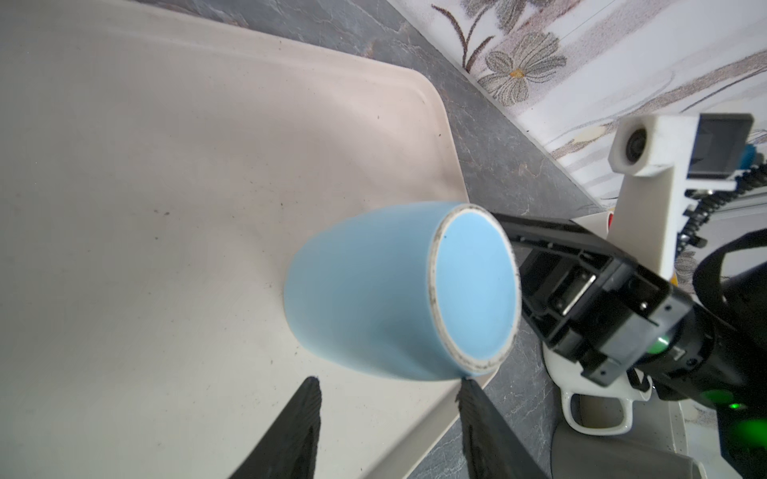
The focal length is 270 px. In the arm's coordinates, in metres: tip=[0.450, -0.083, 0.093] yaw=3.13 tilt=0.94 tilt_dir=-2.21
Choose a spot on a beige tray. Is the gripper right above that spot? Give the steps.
Beige tray: at (195, 140)
Where the gripper would land: (302, 360)
Error right in the picture ≈ -0.066 m
Error up in the picture ≈ 0.106 m
Picture right, in the arm's axes = (cos(yaw), sin(yaw)) = (cos(3.13), sin(3.13)) = (-1.000, 0.012)
Picture up, in the arm's axes = (-sin(yaw), cos(yaw)) = (-0.012, -1.000)
Move = error right · picture right + error up · picture up = -0.066 · (-1.000, 0.012) + 0.106 · (-0.012, -1.000) = (0.065, -0.107) m
New position = tip + move = (0.450, -0.083) + (0.065, -0.107) = (0.515, -0.190) m
Distance to move = √(0.065² + (-0.107)²) = 0.125 m
Lined up (within 0.02 m)? 0.125 ≥ 0.02, so no
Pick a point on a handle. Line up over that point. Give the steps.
Handle: at (595, 431)
Where the gripper would land: (302, 360)
Error right in the picture ≈ 0.320 m
Error up in the picture ≈ -0.098 m
Picture right, in the arm's axes = (cos(yaw), sin(yaw)) = (cos(3.13), sin(3.13)) = (-1.000, 0.012)
Picture up, in the arm's axes = (-sin(yaw), cos(yaw)) = (-0.012, -1.000)
Move = error right · picture right + error up · picture up = 0.320 · (-1.000, 0.012) + (-0.098) · (-0.012, -1.000) = (-0.319, 0.102) m
New position = tip + move = (0.450, -0.083) + (-0.319, 0.102) = (0.131, 0.019) m
Distance to move = √((-0.319)² + 0.102²) = 0.335 m
Lined up before the move (within 0.02 m)? 0.335 ≥ 0.02, so no
